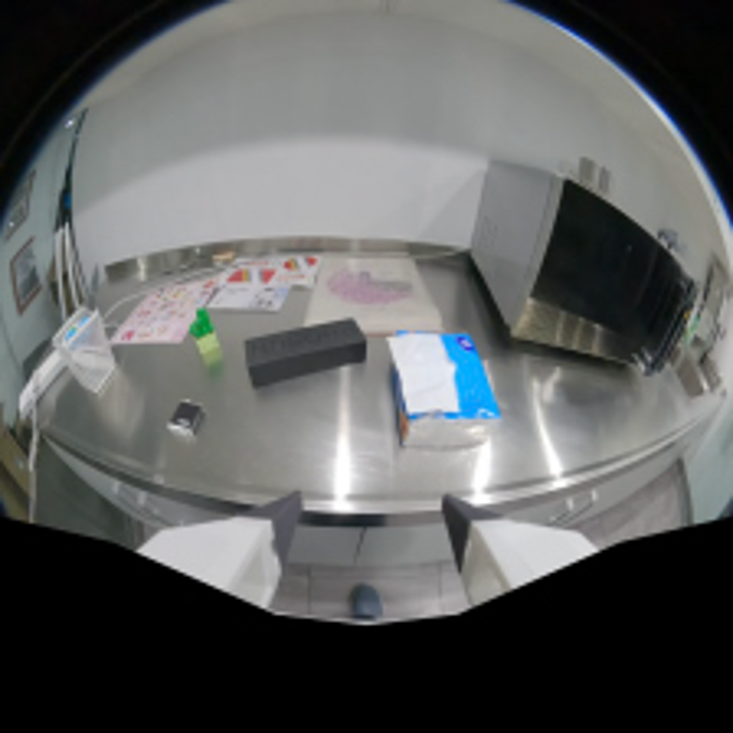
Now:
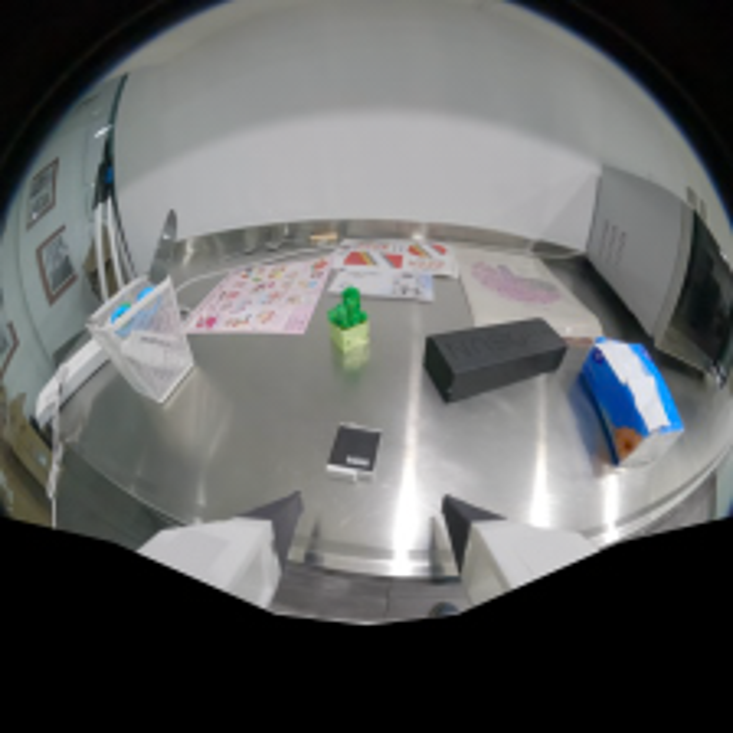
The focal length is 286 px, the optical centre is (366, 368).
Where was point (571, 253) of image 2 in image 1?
[452, 251]
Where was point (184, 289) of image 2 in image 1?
[117, 308]
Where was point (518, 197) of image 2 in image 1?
[392, 205]
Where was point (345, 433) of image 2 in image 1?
[181, 405]
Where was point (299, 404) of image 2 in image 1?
[167, 390]
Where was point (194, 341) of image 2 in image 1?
[117, 350]
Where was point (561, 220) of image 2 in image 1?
[440, 221]
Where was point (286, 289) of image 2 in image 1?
[180, 307]
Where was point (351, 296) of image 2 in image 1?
[201, 314]
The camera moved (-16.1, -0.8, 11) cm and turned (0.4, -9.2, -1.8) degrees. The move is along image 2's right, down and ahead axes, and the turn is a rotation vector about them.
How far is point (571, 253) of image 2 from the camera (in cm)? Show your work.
In image 1: (452, 251)
Lens distortion: too large to triangulate
Depth by eye ≈ 51.7 cm
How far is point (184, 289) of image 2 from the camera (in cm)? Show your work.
In image 1: (117, 308)
Lens distortion: too large to triangulate
Depth by eye ≈ 46.0 cm
